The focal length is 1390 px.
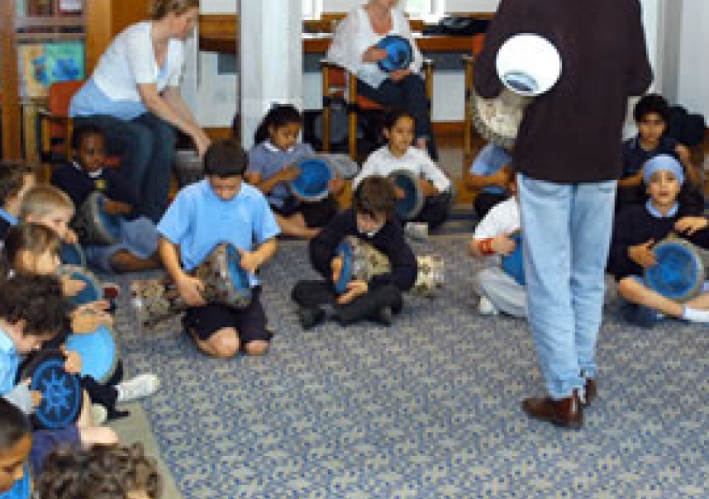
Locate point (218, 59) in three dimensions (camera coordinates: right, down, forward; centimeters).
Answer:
(-103, -144, 1052)

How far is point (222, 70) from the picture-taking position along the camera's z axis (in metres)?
10.5

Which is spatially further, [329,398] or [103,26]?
[103,26]

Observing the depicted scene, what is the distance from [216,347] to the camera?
535cm

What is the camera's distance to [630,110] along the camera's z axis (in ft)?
29.3

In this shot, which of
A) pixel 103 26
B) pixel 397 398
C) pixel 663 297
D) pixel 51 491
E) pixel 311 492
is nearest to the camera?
pixel 51 491

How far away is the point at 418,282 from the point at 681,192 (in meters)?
1.32

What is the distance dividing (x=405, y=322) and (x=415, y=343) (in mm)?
320

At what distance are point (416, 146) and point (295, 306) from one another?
2.01 metres

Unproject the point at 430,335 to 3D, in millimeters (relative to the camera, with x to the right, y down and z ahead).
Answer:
(313, 353, 5678)

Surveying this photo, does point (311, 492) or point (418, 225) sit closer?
point (311, 492)

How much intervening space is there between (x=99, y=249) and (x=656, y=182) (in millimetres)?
2693

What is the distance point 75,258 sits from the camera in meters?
5.74

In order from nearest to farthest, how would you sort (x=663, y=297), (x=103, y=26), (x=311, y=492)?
(x=311, y=492)
(x=663, y=297)
(x=103, y=26)

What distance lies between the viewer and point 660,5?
941cm

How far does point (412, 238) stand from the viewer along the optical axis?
7426 mm

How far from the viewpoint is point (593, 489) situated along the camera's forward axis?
13.3ft

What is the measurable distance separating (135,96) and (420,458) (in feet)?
11.8

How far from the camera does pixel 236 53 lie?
361 inches

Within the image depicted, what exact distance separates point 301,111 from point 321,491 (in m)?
4.72

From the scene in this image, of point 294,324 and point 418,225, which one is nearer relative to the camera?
point 294,324

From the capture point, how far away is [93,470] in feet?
8.68

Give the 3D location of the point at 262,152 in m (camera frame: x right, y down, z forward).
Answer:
(-0.50, -0.53, 7.55)
